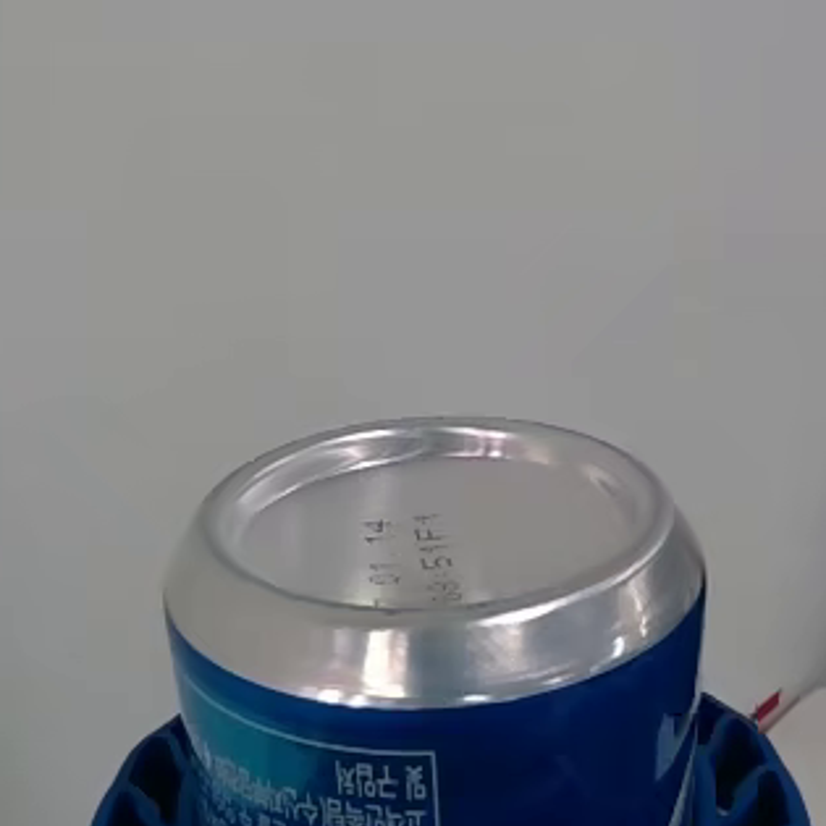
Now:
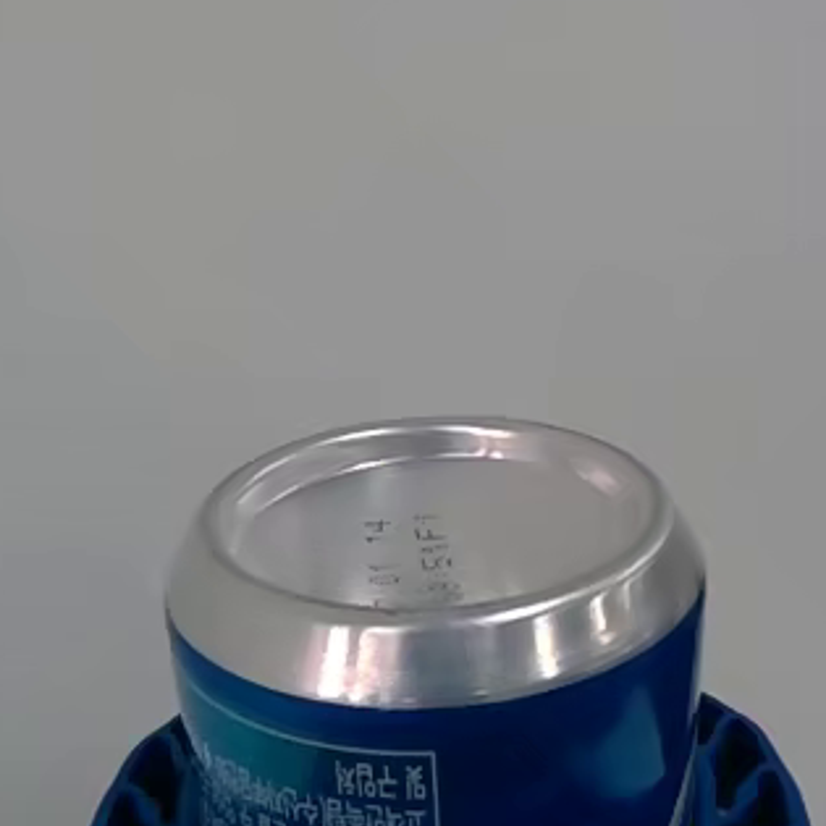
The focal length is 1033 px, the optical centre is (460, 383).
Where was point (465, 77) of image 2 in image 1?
[486, 216]
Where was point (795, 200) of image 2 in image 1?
[719, 236]
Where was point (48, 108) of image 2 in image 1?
[245, 298]
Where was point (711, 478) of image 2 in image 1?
[642, 434]
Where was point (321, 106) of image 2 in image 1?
[395, 257]
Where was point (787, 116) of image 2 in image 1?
[717, 179]
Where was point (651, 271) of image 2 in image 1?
[606, 308]
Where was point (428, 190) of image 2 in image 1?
[459, 291]
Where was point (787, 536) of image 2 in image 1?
[698, 463]
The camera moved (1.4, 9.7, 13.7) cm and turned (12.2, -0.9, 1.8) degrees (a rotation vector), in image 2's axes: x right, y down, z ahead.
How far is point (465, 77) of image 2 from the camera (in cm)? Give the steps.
Match in image 1: (486, 216)
Lens distortion: small
With the camera's turn undone = (486, 216) rotated by (-12.2, 0.9, -1.8) degrees = (500, 436)
Disparity in y = 436 − 77 = 359 px
Pixels from centre = 436 − 383 = 53 px
Depth = (focal length × move down − pixels from centre × move ahead) ÷ disparity = (1033 × 9.7 − 53 × 13.7) ÷ 359 = (10020.1 − 726.1) ÷ 359 = 9294 ÷ 359 = 25.9 cm
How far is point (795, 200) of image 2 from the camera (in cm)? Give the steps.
Match in image 1: (719, 236)
Lens distortion: small
With the camera's turn undone = (719, 236) rotated by (-12.2, 0.9, -1.8) degrees = (733, 449)
Disparity in y = 449 − 200 = 249 px
Pixels from centre = 449 − 383 = 66 px
Depth = (focal length × move down − pixels from centre × move ahead) ÷ disparity = (1033 × 9.7 − 66 × 13.7) ÷ 249 = (10020.1 − 904.2) ÷ 249 = 9115.9 ÷ 249 = 36.6 cm
